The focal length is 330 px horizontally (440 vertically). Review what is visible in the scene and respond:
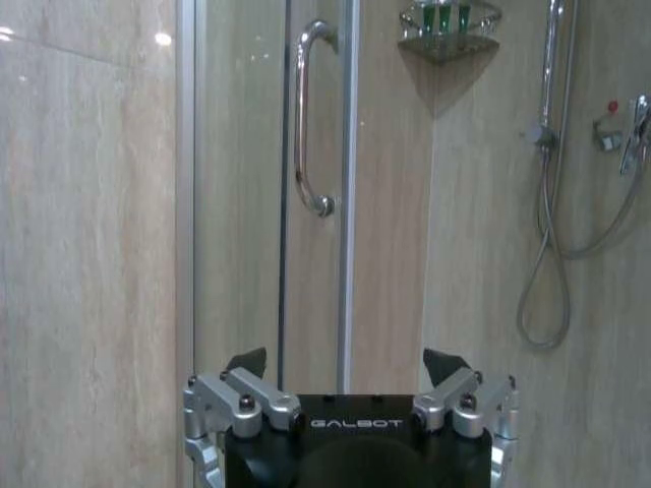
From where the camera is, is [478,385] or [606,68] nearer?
[478,385]

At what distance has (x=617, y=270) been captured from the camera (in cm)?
79.3

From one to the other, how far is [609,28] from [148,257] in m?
1.13

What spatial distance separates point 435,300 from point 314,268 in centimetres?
89.2

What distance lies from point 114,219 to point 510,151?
1026 millimetres

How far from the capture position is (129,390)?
668 mm

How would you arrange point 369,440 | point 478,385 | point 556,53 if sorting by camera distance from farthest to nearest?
point 556,53
point 478,385
point 369,440

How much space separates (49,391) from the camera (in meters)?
0.59

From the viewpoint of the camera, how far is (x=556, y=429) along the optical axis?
35.03 inches

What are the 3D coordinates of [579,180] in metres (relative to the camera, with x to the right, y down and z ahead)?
(0.645, -0.129, 0.850)

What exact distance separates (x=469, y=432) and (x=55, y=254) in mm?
703

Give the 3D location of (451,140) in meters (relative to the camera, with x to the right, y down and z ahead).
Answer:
(0.419, -0.274, 1.135)

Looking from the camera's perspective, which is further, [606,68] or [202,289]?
[606,68]

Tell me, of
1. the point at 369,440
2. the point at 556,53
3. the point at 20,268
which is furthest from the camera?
the point at 556,53

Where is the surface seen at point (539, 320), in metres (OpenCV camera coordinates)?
(0.589, 0.154, 0.922)

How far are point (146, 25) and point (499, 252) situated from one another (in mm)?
1001

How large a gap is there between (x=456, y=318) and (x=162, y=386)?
2.910 feet

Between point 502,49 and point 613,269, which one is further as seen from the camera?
point 502,49

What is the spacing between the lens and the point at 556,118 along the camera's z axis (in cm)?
87.7

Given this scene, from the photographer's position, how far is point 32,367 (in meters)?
0.58

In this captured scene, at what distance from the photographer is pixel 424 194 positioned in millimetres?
1188

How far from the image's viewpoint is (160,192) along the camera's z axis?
0.67 m

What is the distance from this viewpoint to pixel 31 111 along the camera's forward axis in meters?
0.55
